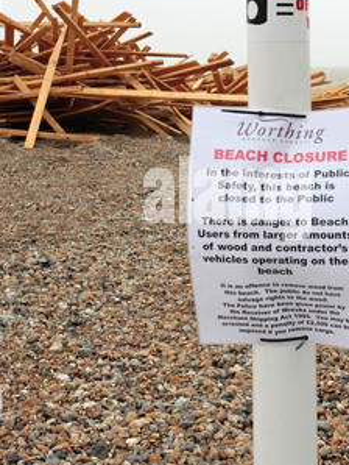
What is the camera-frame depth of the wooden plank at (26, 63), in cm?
766.4
